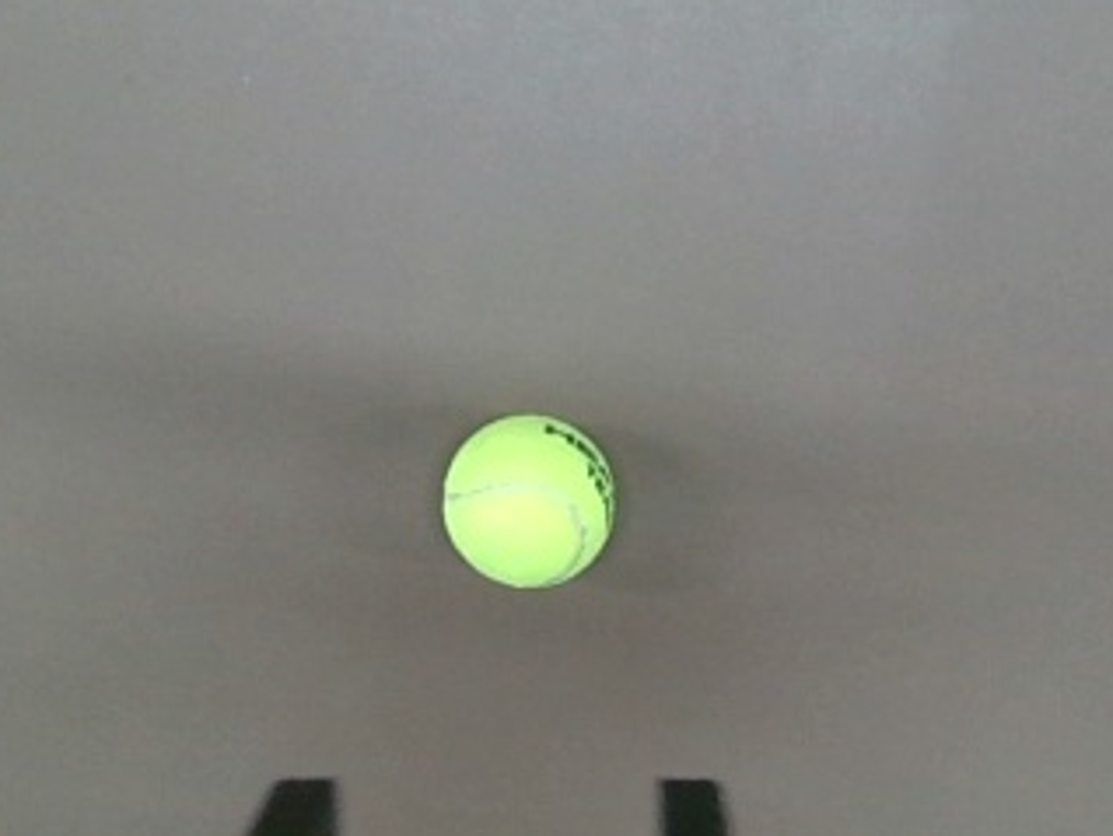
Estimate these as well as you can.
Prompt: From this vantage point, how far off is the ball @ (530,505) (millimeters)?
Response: 481

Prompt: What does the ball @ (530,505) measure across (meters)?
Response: 0.064

